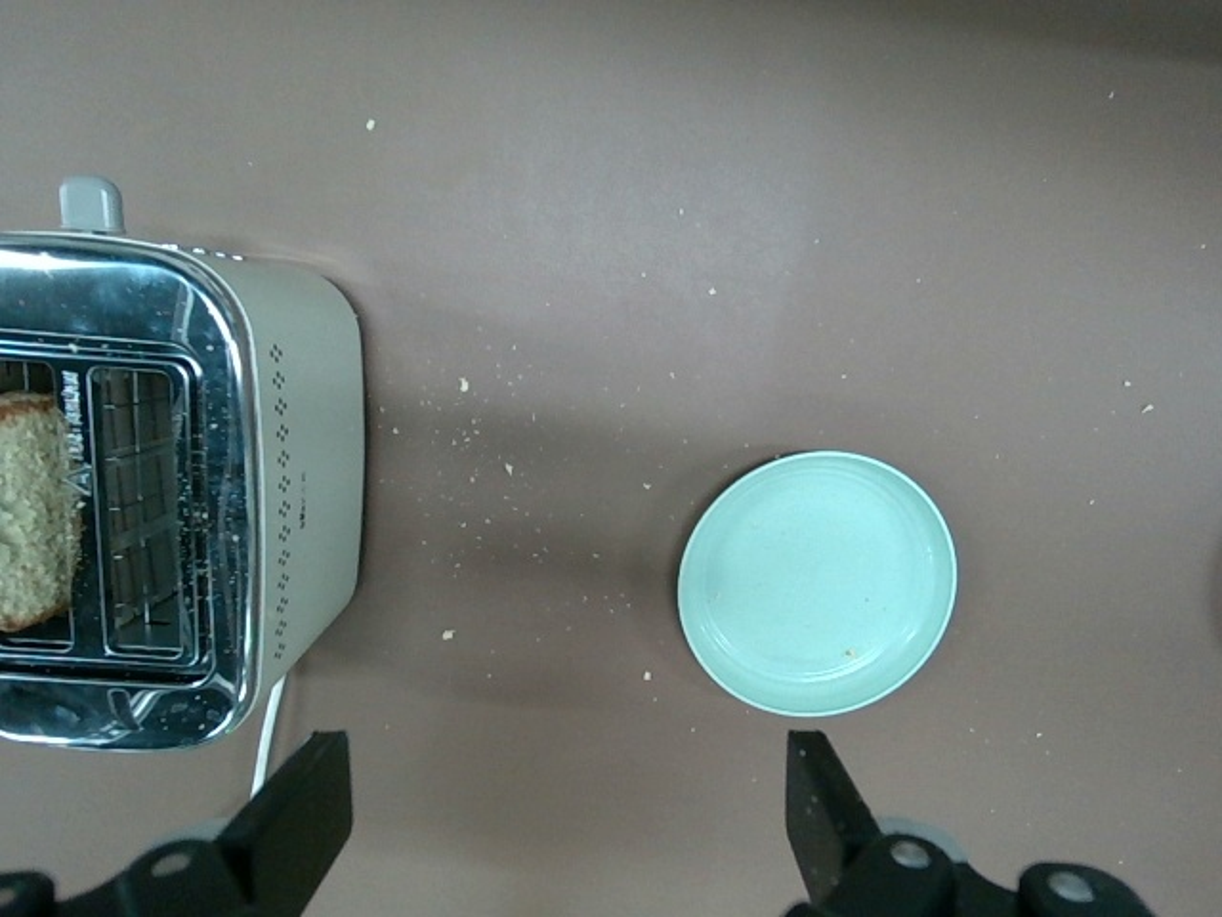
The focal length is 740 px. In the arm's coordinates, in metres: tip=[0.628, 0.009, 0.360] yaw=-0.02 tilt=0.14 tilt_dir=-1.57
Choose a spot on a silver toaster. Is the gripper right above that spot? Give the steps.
Silver toaster: pixel (289, 480)
Spot straight below the gripper: (600, 439)
Error right in the picture ≈ -0.157 m
Error up in the picture ≈ 0.010 m, after correcting for the viewing angle (in raw pixels, the point is below the landing spot)
Picture right, in the arm's axes = (cos(yaw), sin(yaw)) = (cos(-0.02), sin(-0.02)) = (1.000, -0.020)
Picture up, in the arm's axes = (-sin(yaw), cos(yaw)) = (0.020, 1.000)
Move = error right × picture right + error up × picture up = -0.157 × (1.000, -0.020) + 0.010 × (0.020, 1.000) = (-0.157, 0.013) m
Goal = tip + move = (0.628, 0.009) + (-0.157, 0.013) = (0.471, 0.022) m
Length of the move = √((-0.157)² + 0.013²) = 0.158 m
Lined up (within 0.02 m)? 0.158 ≥ 0.02, so no
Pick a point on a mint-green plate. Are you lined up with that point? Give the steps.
Mint-green plate: pixel (820, 583)
Spot straight below the gripper: (600, 439)
Error right in the picture ≈ 0.157 m
Error up in the picture ≈ -0.110 m
Picture right, in the arm's axes = (cos(yaw), sin(yaw)) = (cos(-0.02), sin(-0.02)) = (1.000, -0.020)
Picture up, in the arm's axes = (-sin(yaw), cos(yaw)) = (0.020, 1.000)
Move = error right × picture right + error up × picture up = 0.157 × (1.000, -0.020) + (-0.110) × (0.020, 1.000) = (0.155, -0.113) m
Goal = tip + move = (0.628, 0.009) + (0.155, -0.113) = (0.783, -0.104) m
Length of the move = √(0.155² + (-0.113)²) = 0.192 m
Lined up (within 0.02 m)? 0.192 ≥ 0.02, so no
